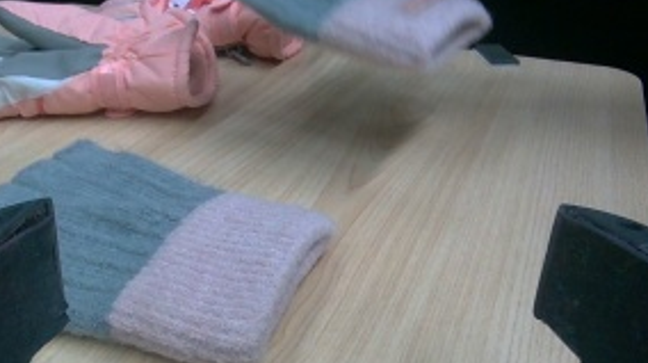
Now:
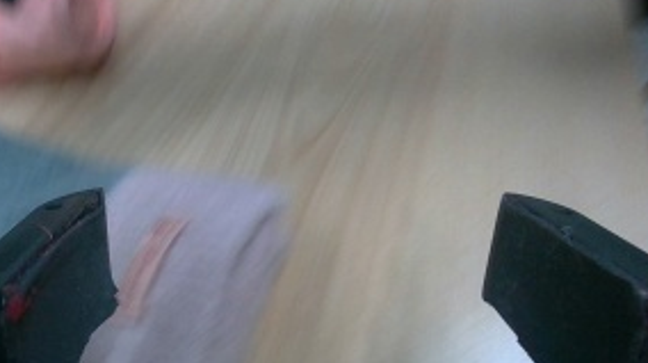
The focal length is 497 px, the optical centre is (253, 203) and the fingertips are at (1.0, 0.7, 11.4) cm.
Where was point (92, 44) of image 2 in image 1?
[196, 96]
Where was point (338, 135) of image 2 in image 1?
[385, 181]
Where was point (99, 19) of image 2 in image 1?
[205, 77]
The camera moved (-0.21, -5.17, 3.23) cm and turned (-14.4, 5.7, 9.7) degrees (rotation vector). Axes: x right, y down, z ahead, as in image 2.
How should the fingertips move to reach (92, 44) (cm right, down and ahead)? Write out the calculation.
Same point in image 1: (196, 96)
Lens distortion: small
With the camera's turn undone = (196, 96) rotated by (14.4, -5.7, -9.7) degrees = (107, -31)
Shift in y = -31 - 44 = -75 px
Pixels from centre = -31 - 203 = -234 px
Depth = (focal length * move down - pixels from centre * move ahead) / shift = (497 * (-5.17) - (-234) * 3.23) / (-75) = (-2569.49 - (-755.82)) / (-75) = -1813.67 / (-75) = 24.2 cm
Right of the camera = (x - centre x) * depth / focal length = (92 - 253) * 24.2 / 497 = -7.8 cm
Down from the camera = (y - centre y) * depth / focal length = (44 - 203) * 24.2 / 497 = -7.7 cm
From the fingertips = (right, down, depth) - fingertips = (-7.8, -7.7, 24.2) - (1.0, 0.7, 11.4) = (-8.8, -8.4, 12.8) cm
Would closing now pinch that exact spot? no
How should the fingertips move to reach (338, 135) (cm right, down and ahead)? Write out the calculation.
Same point in image 1: (385, 181)
Lens distortion: small
With the camera's turn undone = (385, 181) rotated by (14.4, -5.7, -9.7) degrees = (322, 35)
Shift in y = 35 - 135 = -100 px
Pixels from centre = 35 - 203 = -168 px
Depth = (focal length * move down - pixels from centre * move ahead) / shift = (497 * (-5.17) - (-168) * 3.23) / (-100) = (-2569.49 - (-542.64)) / (-100) = -2026.85 / (-100) = 20.3 cm
Right of the camera = (x - centre x) * depth / focal length = (338 - 253) * 20.3 / 497 = 3.5 cm
Down from the camera = (y - centre y) * depth / focal length = (135 - 203) * 20.3 / 497 = -2.8 cm
From the fingertips = (right, down, depth) - fingertips = (3.5, -2.8, 20.3) - (1.0, 0.7, 11.4) = (2.5, -3.5, 8.9) cm
Would closing now pinch that exact spot? no
